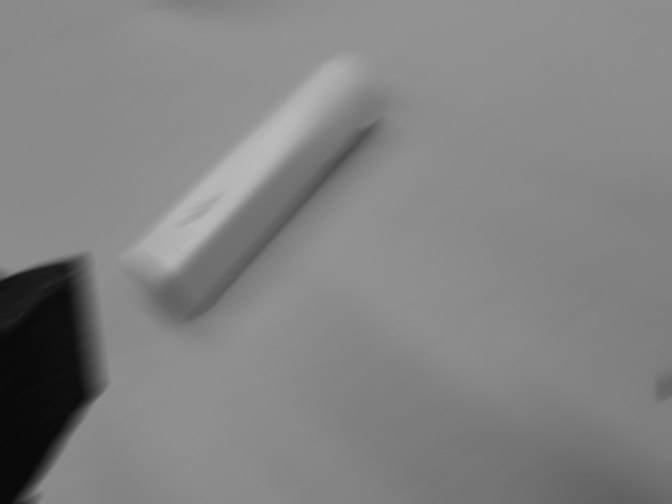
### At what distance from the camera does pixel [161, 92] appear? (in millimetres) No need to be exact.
238 millimeters

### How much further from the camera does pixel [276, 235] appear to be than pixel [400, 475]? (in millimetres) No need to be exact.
50 millimeters

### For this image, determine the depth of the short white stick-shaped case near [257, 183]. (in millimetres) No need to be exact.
173 millimeters

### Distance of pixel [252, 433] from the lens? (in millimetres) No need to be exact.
141 millimeters

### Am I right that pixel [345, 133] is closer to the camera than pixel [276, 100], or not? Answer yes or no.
yes

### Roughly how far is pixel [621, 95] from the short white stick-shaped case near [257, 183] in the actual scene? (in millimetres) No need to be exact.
113 millimeters

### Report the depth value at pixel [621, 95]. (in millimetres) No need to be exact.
181 millimeters

